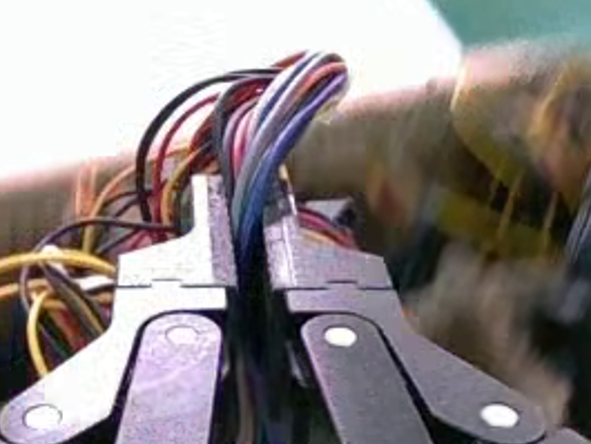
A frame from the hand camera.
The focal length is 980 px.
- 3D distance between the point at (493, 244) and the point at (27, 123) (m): 0.439
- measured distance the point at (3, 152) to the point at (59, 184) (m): 0.370
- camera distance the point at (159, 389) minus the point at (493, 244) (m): -0.256
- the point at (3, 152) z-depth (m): 0.676
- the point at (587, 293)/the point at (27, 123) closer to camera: point at (587, 293)
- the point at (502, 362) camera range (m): 0.326
